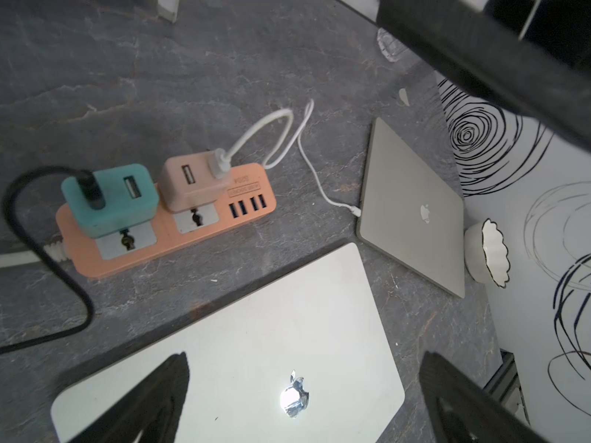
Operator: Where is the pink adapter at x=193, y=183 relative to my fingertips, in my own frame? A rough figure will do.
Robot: left: 7 cm, up: 4 cm, forward: 9 cm
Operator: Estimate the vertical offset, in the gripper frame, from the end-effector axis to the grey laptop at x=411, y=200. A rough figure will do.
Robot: down: 8 cm
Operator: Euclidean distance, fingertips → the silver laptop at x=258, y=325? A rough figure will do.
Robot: 15 cm
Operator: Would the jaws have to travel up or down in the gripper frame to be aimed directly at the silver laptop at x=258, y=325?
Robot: down
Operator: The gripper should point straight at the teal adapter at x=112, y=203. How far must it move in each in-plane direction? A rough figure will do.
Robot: left: 10 cm, up: 4 cm
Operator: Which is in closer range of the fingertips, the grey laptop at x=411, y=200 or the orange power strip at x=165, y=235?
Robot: the orange power strip
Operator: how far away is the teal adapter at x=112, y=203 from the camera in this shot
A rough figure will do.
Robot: 13 cm
